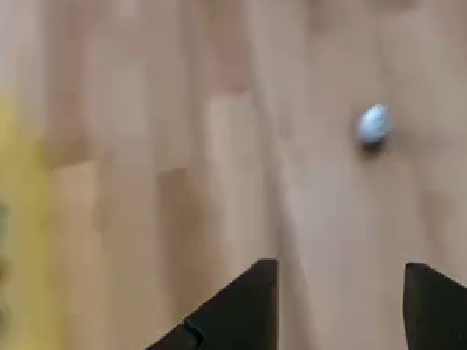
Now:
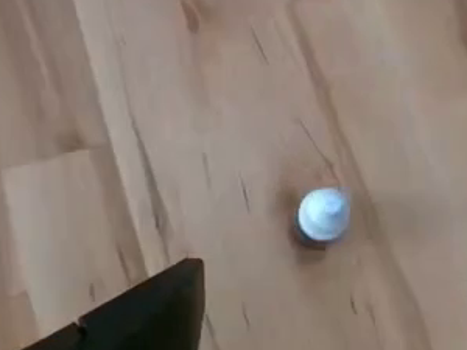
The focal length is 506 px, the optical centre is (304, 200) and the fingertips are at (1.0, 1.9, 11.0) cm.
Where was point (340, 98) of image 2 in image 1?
[394, 76]
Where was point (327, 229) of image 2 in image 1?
[375, 132]
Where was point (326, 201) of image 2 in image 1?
[375, 113]
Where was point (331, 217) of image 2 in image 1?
[377, 121]
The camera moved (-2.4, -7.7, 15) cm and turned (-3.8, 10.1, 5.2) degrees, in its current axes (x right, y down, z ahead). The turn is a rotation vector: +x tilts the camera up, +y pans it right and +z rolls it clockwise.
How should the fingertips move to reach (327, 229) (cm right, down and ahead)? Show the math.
In image 1: (375, 132)
Lens distortion: small
With the camera's turn undone = (375, 132) rotated by (3.8, -10.1, -5.2) degrees = (278, 96)
Parallax in y = 96 - 229 = -133 px
Pixels from centre = 96 - 200 = -104 px
Depth = (focal length · move down - pixels from centre · move ahead) / parallax = (506 · (-7.7) - (-104) · 15) / (-133) = (-3896.2 - (-1560)) / (-133) = -2336.2 / (-133) = 17.6 cm
Right of the camera = (x - centre x) · depth / focal length = (327 - 304) · 17.6 / 506 = 0.8 cm
Down from the camera = (y - centre y) · depth / focal length = (229 - 200) · 17.6 / 506 = 1.0 cm
Offset = (right, down, depth) - fingertips = (0.8, 1.0, 17.6) - (1.0, 1.9, 11.0) = (-0.2, -0.9, 6.6) cm
Would closing now pinch that exact spot? no
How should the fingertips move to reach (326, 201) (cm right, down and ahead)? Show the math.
In image 1: (375, 113)
Lens distortion: small
With the camera's turn undone = (375, 113) rotated by (3.8, -10.1, -5.2) degrees = (276, 77)
Parallax in y = 77 - 201 = -124 px
Pixels from centre = 77 - 200 = -123 px
Depth = (focal length · move down - pixels from centre · move ahead) / parallax = (506 · (-7.7) - (-123) · 15) / (-124) = (-3896.2 - (-1845)) / (-124) = -2051.2 / (-124) = 16.5 cm
Right of the camera = (x - centre x) · depth / focal length = (326 - 304) · 16.5 / 506 = 0.7 cm
Down from the camera = (y - centre y) · depth / focal length = (201 - 200) · 16.5 / 506 = 0.0 cm
Offset = (right, down, depth) - fingertips = (0.7, 0.0, 16.5) - (1.0, 1.9, 11.0) = (-0.3, -1.9, 5.5) cm
Would closing now pinch that exact spot? no
